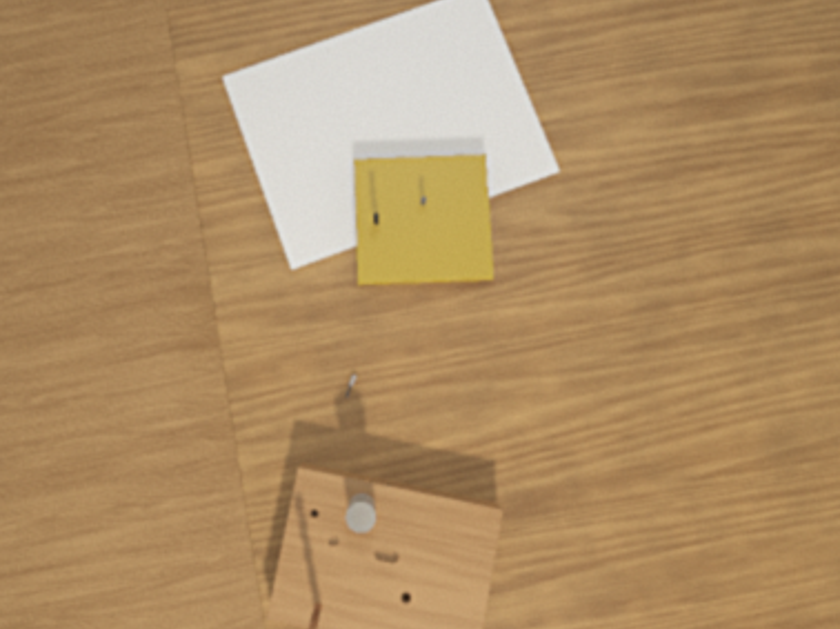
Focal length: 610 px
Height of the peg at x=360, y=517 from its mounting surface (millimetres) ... 34 millimeters
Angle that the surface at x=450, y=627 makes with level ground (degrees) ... 0°
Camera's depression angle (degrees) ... 83°
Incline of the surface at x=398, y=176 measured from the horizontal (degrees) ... 0°
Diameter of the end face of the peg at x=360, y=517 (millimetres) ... 24 millimeters
